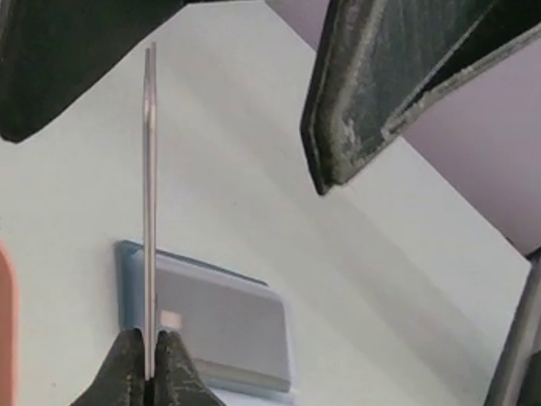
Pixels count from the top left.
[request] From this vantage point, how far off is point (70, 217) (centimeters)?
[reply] 35.9 cm
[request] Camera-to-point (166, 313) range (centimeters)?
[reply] 33.3 cm
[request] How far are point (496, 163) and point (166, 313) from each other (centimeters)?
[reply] 53.4 cm
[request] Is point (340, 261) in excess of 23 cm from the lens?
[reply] yes
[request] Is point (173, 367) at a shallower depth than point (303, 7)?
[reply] yes
